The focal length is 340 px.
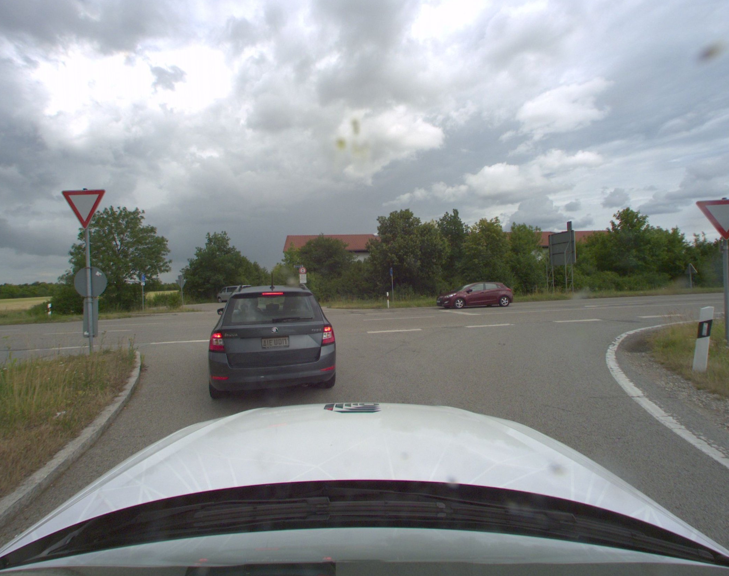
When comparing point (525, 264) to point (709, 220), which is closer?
point (709, 220)

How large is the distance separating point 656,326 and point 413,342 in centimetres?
686

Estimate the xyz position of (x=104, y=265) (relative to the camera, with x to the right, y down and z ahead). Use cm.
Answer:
(-1897, -163, 2357)

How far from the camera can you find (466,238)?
33.2 m

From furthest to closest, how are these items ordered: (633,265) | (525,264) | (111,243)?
(633,265)
(525,264)
(111,243)

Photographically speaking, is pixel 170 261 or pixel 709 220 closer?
pixel 709 220

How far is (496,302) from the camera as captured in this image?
62.4 ft

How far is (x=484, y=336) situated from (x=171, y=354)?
738 centimetres

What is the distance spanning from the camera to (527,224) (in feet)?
128

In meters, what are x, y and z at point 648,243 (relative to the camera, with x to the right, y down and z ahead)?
(28.36, -4.45, 35.14)

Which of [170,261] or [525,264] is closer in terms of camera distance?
[170,261]

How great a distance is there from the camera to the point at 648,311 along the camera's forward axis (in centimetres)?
1309

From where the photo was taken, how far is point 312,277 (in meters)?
32.4

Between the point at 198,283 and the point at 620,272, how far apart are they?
4750cm

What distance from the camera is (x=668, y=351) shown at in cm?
623

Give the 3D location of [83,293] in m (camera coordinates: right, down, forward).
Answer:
(-22.58, 0.44, 25.95)

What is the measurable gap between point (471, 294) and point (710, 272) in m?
31.6

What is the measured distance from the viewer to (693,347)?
6.39 metres

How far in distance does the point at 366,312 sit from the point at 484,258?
1810 centimetres

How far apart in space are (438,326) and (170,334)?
28.7ft

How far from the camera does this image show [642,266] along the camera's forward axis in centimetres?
3500

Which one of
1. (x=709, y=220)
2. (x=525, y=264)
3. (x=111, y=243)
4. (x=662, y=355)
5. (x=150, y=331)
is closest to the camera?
(x=662, y=355)

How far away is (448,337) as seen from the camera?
340 inches
